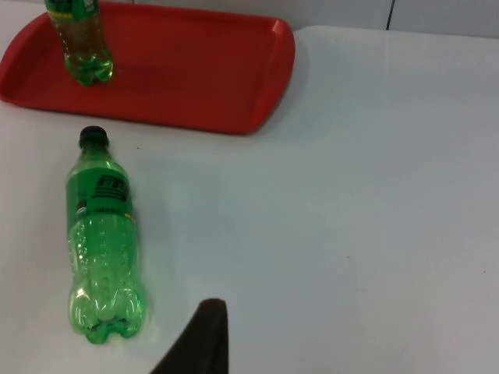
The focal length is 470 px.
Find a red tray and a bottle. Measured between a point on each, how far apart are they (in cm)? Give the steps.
Red tray: pixel (195, 69), depth ≈ 65.5 cm
Bottle: pixel (107, 294), depth ≈ 38.9 cm
Difference in the image plane ≈ 26.0 cm
Depth difference = 65.5 − 38.9 = 26.6 cm
Total distance = √(difference in the image plane² + depth difference²) = √(26.0² + 26.6²) = 37.2 cm
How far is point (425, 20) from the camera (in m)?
0.695
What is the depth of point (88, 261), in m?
0.404
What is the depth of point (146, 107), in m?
0.602
